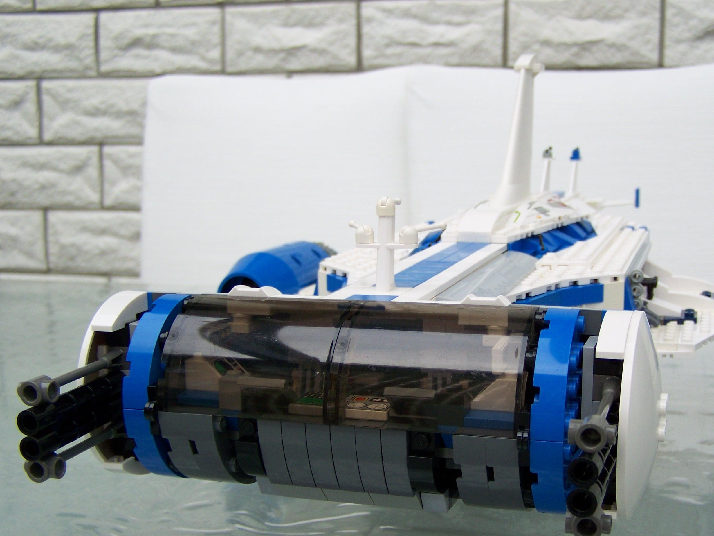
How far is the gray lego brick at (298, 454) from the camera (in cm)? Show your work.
Endpoints: (292, 422), (303, 486)
True span ≈ 2.0 cm
Span in pixels = √((303 − 292)² + (486 − 422)²) = 65 px
Focal length ≈ 980 px
Depth = focal length × true span ÷ span in pixels = 980 × 2.0 ÷ 65 = 30.2 cm
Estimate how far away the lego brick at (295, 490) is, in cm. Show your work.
Endpoints: (257, 484), (325, 495)
True span ≈ 2.2 cm
Span in pixels = √((325 − 257)² + (495 − 484)²) = 69 px
Depth = focal length × true span ÷ span in pixels = 980 × 2.2 ÷ 69 = 31.2 cm
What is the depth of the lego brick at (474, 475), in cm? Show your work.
Endpoints: (468, 436), (474, 505)
True span ≈ 2.1 cm
Span in pixels = √((474 − 468)² + (505 − 436)²) = 69 px
Depth = focal length × true span ÷ span in pixels = 980 × 2.1 ÷ 69 = 29.8 cm
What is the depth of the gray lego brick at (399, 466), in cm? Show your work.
Endpoints: (392, 429), (399, 495)
True span ≈ 2.0 cm
Span in pixels = √((399 − 392)² + (495 − 429)²) = 66 px
Depth = focal length × true span ÷ span in pixels = 980 × 2.0 ÷ 66 = 29.7 cm
